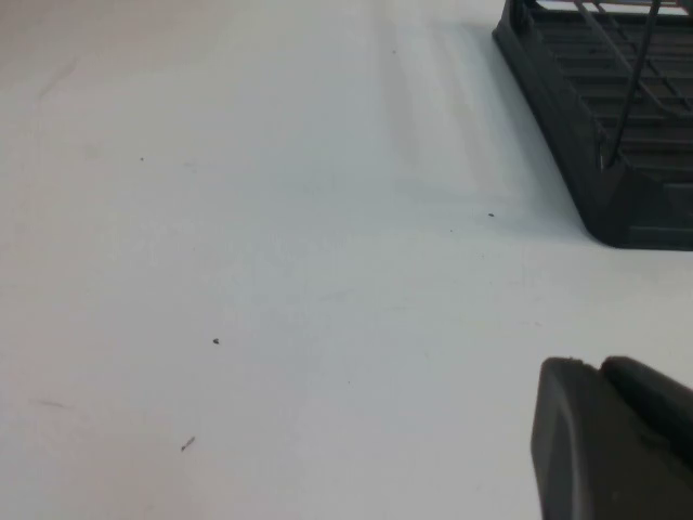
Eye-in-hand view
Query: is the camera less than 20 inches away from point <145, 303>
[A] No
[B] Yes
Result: [B]
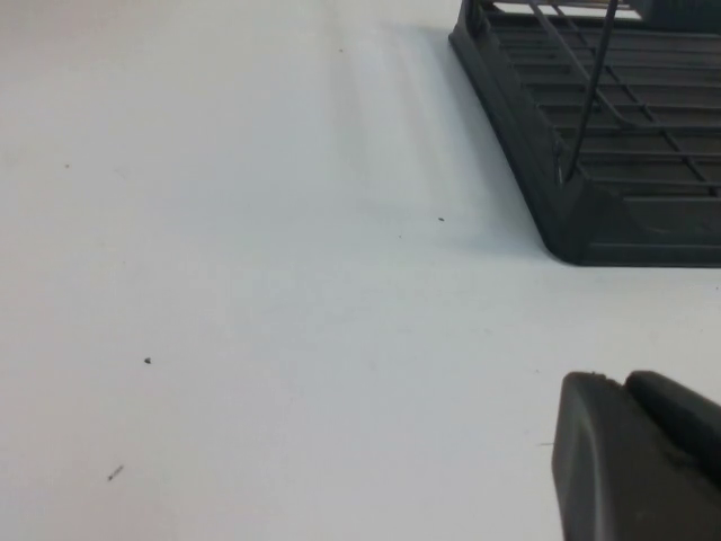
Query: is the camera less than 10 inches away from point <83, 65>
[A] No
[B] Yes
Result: [A]
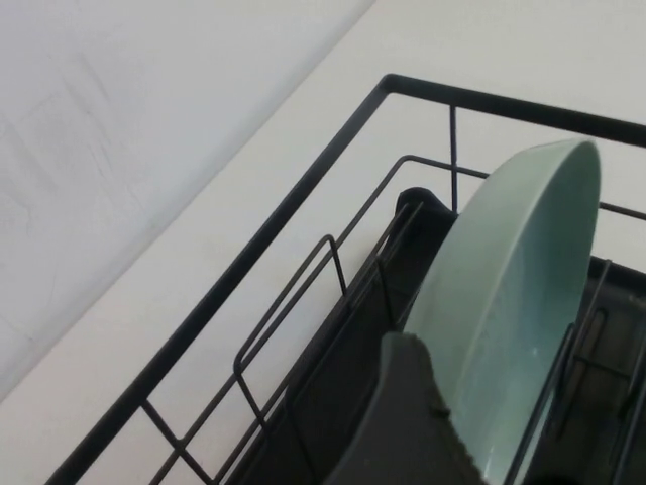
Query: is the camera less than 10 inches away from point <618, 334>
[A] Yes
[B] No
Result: [B]
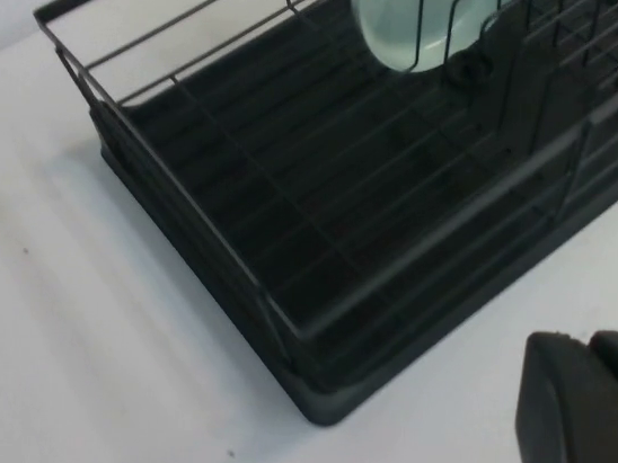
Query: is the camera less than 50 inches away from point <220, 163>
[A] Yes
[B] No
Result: [A]
